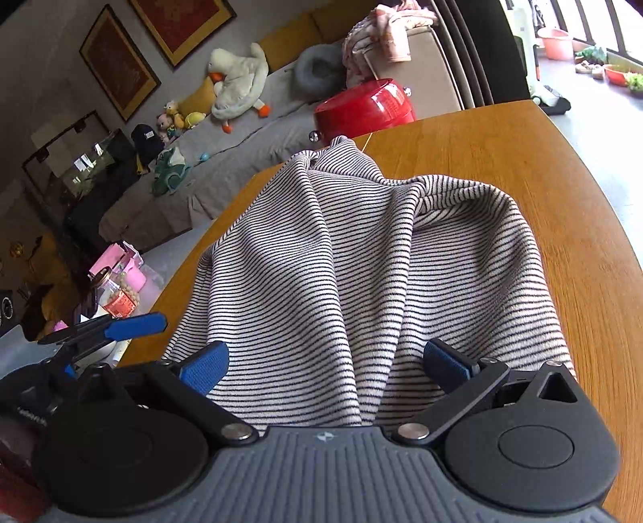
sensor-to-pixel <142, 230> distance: 1.853 meters
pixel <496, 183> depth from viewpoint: 0.232 meters
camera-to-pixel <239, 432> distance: 0.057 meters
